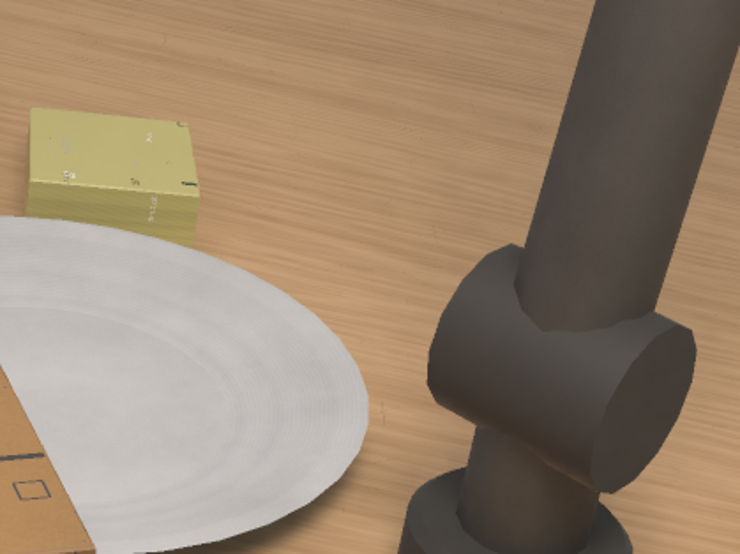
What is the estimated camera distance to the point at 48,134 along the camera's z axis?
0.954 metres

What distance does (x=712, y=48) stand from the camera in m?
0.620

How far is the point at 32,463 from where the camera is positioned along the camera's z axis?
1.249 feet

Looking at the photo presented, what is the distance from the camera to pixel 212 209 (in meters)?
0.982

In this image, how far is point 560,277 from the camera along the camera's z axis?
0.649 metres

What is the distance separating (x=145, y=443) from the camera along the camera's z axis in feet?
2.538

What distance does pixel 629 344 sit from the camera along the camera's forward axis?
0.646 m

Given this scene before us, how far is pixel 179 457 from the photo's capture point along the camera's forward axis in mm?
769

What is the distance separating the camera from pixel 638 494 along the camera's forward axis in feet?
2.660
